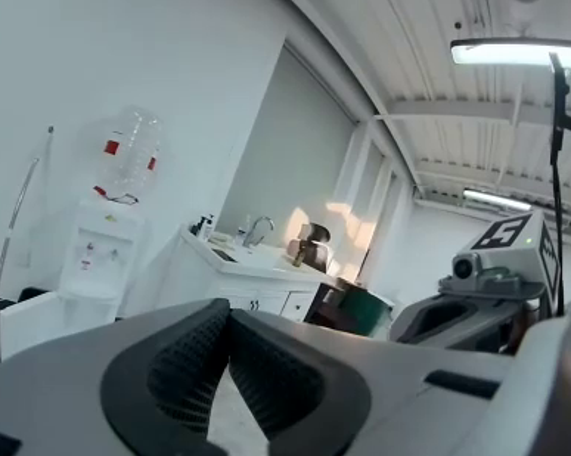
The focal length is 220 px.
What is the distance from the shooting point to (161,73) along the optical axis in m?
0.92

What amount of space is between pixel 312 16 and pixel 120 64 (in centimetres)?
158.3

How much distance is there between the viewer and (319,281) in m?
1.69

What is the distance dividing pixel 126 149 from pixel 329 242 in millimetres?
2446

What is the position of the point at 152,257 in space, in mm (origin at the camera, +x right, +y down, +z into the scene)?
(-801, 200, 1206)

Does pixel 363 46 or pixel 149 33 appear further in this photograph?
pixel 363 46

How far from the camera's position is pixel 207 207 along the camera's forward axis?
139.2cm

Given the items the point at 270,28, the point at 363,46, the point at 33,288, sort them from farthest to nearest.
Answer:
the point at 363,46 > the point at 270,28 > the point at 33,288

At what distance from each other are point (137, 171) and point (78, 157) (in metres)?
0.36

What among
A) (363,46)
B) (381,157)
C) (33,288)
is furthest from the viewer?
(381,157)

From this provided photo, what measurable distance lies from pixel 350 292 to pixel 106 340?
2724mm

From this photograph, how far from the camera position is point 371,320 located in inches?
105.01

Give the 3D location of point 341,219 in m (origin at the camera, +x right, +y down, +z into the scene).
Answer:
(0.688, -0.103, 2.793)

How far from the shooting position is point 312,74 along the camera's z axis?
200.5 cm

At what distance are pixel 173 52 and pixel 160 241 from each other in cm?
114.7

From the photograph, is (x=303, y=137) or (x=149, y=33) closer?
(x=149, y=33)

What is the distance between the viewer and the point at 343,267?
3.47 metres

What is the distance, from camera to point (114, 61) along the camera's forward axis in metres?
0.72

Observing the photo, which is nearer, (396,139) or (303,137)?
(303,137)

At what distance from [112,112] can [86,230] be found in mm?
633

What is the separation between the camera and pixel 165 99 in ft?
3.25

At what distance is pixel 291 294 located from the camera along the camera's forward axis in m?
1.49

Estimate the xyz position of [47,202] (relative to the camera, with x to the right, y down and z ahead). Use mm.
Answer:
(-1142, -95, 696)
